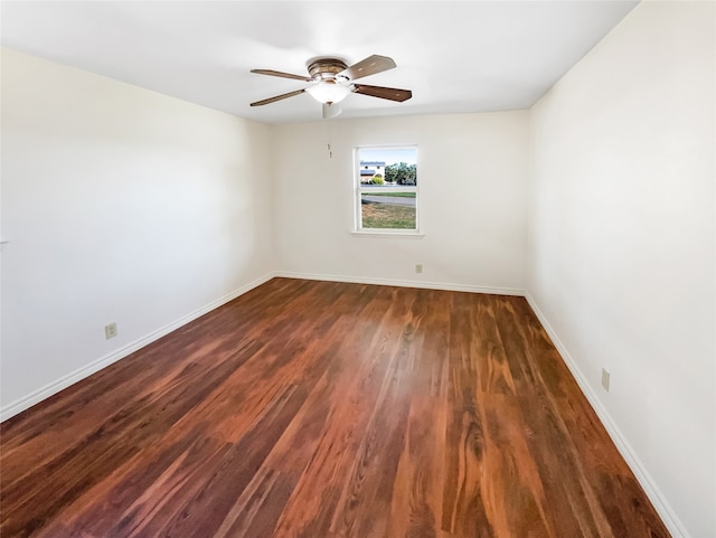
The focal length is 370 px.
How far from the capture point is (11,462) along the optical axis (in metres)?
1.96

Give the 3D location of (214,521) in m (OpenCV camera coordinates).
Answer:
(-0.62, 1.10, 1.60)

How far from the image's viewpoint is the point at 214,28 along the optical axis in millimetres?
2039

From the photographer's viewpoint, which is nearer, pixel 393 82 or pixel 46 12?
pixel 46 12

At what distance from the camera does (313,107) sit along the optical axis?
4.15 meters

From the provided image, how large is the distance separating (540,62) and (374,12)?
1.47m

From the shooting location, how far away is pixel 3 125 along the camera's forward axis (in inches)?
89.6

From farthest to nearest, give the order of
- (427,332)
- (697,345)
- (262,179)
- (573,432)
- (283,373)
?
1. (262,179)
2. (427,332)
3. (283,373)
4. (573,432)
5. (697,345)

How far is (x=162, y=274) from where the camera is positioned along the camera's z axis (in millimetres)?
3594

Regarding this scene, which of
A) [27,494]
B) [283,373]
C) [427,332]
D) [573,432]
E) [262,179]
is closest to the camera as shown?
[27,494]

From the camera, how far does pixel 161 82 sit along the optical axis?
3.05m

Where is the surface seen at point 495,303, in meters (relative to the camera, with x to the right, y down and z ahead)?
(1.65, 0.42, 4.44)

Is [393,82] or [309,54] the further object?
[393,82]

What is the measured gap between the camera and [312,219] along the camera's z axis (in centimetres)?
546

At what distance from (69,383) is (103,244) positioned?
1070 mm

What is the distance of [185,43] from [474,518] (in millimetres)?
2963

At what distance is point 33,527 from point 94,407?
0.96m

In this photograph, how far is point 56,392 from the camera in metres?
2.63

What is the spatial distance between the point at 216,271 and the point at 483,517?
3.73 meters

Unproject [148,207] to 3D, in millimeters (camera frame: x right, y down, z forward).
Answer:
(-1913, -561, 3371)

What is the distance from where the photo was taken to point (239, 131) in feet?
15.3

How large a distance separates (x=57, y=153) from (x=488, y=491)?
134 inches

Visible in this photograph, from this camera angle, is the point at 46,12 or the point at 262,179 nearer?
the point at 46,12
